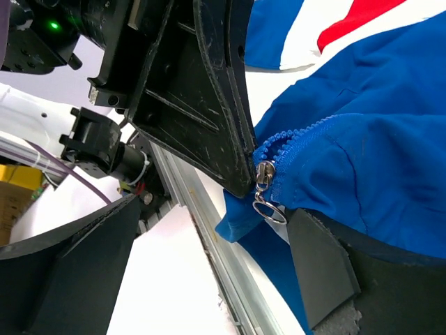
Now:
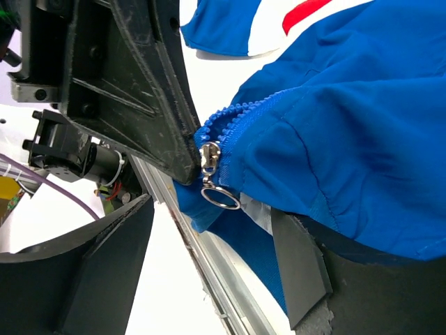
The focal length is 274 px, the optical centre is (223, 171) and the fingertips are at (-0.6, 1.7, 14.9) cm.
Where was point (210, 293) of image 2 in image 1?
[225, 299]
